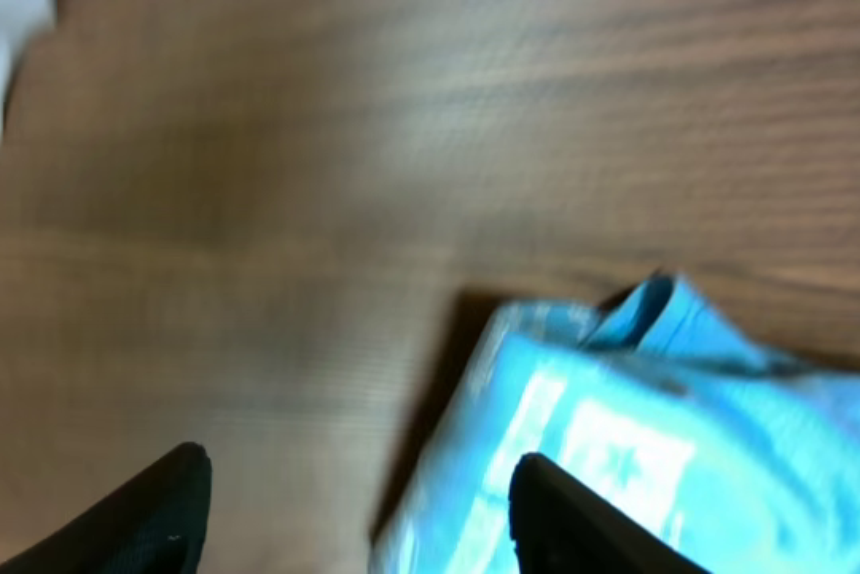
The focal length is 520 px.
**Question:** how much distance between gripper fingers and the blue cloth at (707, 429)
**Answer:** 6.3 inches

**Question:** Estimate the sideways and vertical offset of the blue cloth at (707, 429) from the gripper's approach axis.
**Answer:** right 5.0 inches / down 2.3 inches

